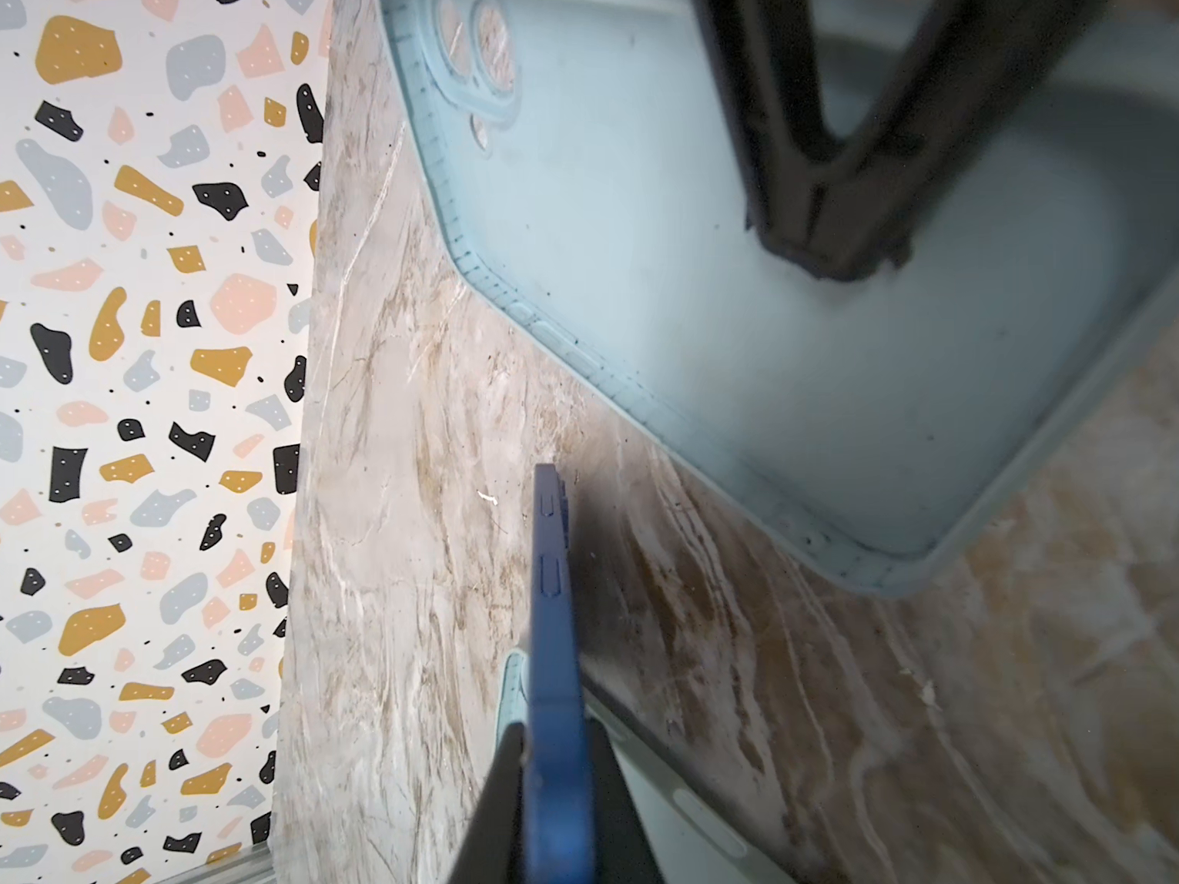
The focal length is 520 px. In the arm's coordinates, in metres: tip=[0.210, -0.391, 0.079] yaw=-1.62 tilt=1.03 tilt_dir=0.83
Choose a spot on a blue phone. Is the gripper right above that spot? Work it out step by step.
Blue phone: at (553, 597)
Spot straight below the gripper: (754, 684)
Error right in the image ≈ 0.000 m
Error up in the image ≈ 0.027 m
Image right, in the arm's axes = (cos(yaw), sin(yaw)) = (cos(-1.62), sin(-1.62)) = (-0.049, -0.999)
Image up, in the arm's axes = (-sin(yaw), cos(yaw)) = (0.999, -0.049)
Move = error right * image right + error up * image up = 0.000 * (-0.049, -0.999) + 0.027 * (0.999, -0.049) = (0.027, -0.001) m
New position = tip + move = (0.210, -0.391) + (0.027, -0.001) = (0.237, -0.392) m
Length of the move = sqrt(0.027^2 + (-0.001)^2) = 0.027 m
Lined up (within 0.02 m)? 0.027 >= 0.02, so no
